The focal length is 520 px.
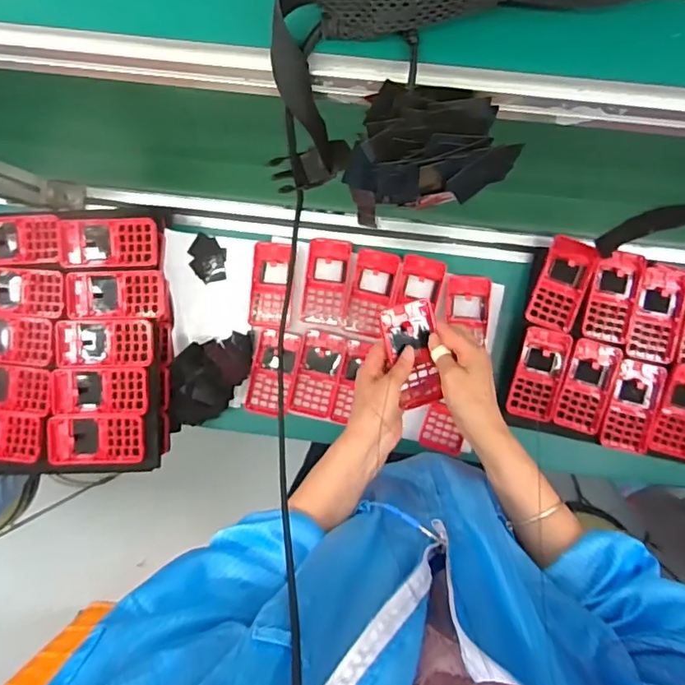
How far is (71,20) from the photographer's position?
0.83m

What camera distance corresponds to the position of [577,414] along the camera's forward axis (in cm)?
73.3

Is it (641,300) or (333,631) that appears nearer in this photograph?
(333,631)

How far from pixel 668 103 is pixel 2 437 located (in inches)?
32.58

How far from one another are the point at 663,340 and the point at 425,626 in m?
0.55

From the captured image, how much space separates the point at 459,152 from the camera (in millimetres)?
280

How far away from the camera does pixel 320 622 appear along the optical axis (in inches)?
14.94

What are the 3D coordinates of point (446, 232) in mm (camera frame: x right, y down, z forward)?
(158, -166, 767)

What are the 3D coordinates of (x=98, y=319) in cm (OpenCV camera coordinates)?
(-32.5, -3.3, 71.1)

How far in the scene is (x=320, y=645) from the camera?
354 mm

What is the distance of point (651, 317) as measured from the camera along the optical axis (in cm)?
70.6

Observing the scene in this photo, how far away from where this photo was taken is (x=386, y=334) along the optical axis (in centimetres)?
59.8

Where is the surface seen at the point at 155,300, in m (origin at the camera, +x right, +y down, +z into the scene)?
(-0.251, -0.059, 0.711)

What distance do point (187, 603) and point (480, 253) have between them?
58.5 centimetres

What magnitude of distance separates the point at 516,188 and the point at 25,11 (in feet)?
2.64

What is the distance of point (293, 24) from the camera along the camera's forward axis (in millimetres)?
264

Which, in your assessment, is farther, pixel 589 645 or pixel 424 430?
pixel 424 430

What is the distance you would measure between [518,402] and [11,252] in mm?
727

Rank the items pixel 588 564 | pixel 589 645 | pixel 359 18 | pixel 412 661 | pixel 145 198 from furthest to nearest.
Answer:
pixel 145 198 → pixel 588 564 → pixel 589 645 → pixel 412 661 → pixel 359 18

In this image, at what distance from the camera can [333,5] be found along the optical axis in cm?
24.8

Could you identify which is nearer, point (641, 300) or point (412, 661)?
point (412, 661)

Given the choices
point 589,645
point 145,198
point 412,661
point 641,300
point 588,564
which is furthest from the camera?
point 145,198

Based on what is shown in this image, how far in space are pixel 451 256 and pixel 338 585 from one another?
1.638 feet
